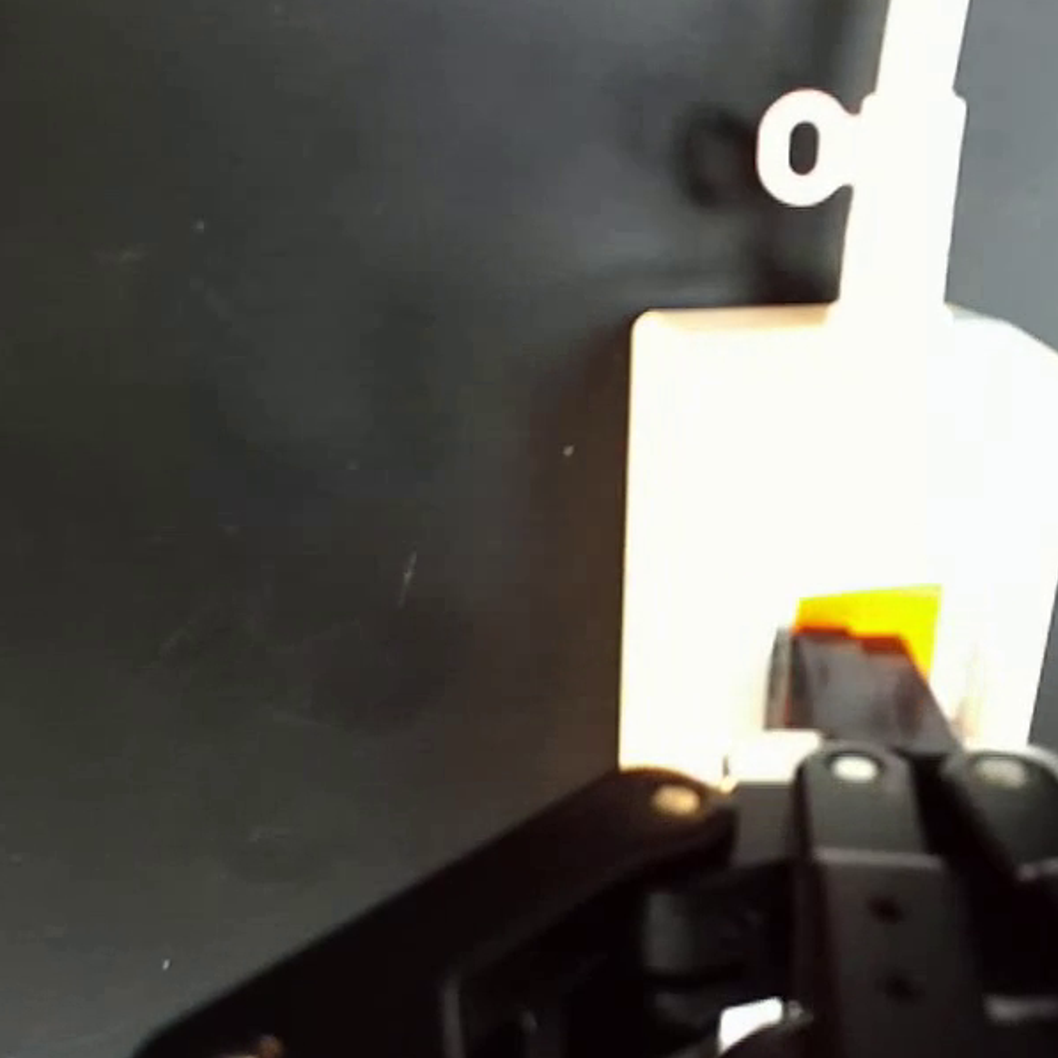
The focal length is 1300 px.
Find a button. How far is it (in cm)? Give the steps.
Location: (899, 614)
Edges: (798, 608), (935, 630)
Apparent size = √((935 - 798)² + (630 - 608)²) = 139 px
True size ≈ 1.9 cm
Depth = focal length × true size / apparent size = 1300 × 1.9 / 139 = 17.8 cm
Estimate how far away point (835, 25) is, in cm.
17.3
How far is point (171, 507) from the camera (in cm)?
17.6
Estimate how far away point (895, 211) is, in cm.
16.5
